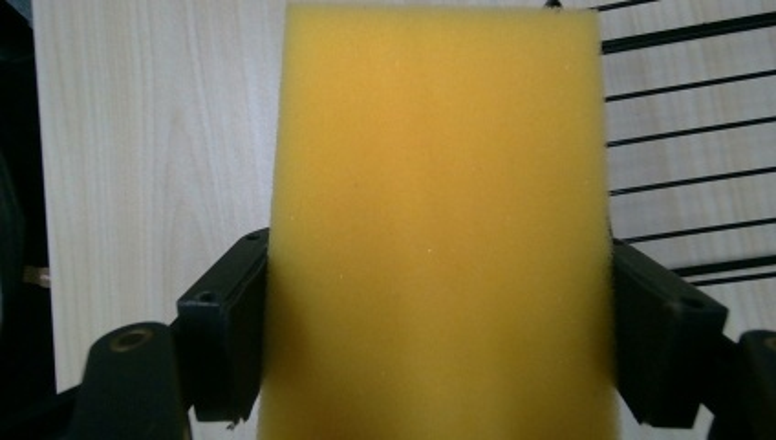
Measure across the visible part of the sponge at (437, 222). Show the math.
Real span ≈ 6.0 cm
Endpoints: (271, 222), (608, 222)
Apparent span = 608 - 271 = 337 px
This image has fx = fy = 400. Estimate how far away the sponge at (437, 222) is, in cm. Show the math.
Depth = focal length × real span / apparent span = 400 × 6.0 / 337 = 7.1 cm
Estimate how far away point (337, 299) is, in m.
0.07
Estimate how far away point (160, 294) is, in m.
0.19
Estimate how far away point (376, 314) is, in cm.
6.7
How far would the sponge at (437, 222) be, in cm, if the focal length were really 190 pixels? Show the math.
Depth = focal length × real span / apparent span = 190 × 6.0 / 337 = 3.4 cm
